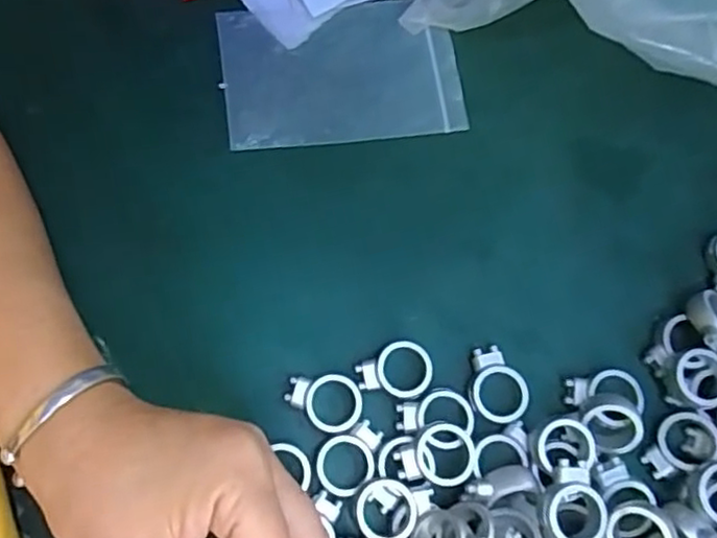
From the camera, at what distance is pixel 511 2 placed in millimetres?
330

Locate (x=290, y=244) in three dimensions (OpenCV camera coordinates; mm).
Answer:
(-35, -12, 337)

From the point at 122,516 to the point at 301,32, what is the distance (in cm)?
25.2

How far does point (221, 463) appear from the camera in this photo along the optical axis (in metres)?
0.222

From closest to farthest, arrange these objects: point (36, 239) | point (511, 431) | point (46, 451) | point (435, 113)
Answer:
point (46, 451) → point (36, 239) → point (511, 431) → point (435, 113)

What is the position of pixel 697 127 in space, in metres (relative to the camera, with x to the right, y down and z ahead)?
(0.175, -0.074, 0.362)

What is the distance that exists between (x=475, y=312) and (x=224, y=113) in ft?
0.530

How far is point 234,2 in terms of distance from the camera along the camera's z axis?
35.5 centimetres

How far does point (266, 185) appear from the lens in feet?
1.123

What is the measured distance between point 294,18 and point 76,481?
0.826 ft

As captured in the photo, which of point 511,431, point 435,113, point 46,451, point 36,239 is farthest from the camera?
point 435,113

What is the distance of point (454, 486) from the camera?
0.976ft

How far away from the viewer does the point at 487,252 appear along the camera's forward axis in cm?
34.0

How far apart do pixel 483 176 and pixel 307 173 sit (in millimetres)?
91

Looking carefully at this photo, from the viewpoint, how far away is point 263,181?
0.342 m

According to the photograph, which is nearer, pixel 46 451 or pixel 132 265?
pixel 46 451

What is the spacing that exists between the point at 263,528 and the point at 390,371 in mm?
109

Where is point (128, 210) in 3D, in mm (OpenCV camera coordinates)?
(-116, -30, 332)

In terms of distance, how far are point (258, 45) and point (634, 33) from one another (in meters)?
0.181

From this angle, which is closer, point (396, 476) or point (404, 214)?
point (396, 476)

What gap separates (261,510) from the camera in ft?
0.728

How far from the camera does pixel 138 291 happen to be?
1.069ft
